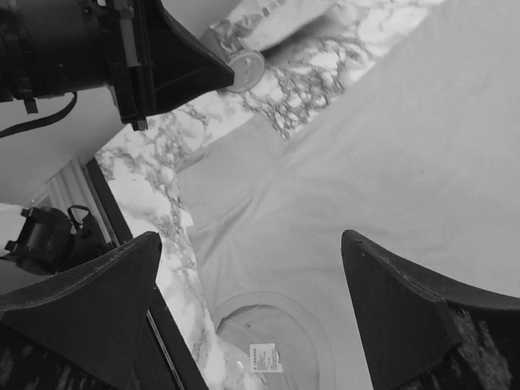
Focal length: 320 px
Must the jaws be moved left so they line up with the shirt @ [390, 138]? no
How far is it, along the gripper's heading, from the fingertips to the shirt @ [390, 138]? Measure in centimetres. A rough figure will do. 26
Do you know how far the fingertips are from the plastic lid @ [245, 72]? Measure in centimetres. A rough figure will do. 19
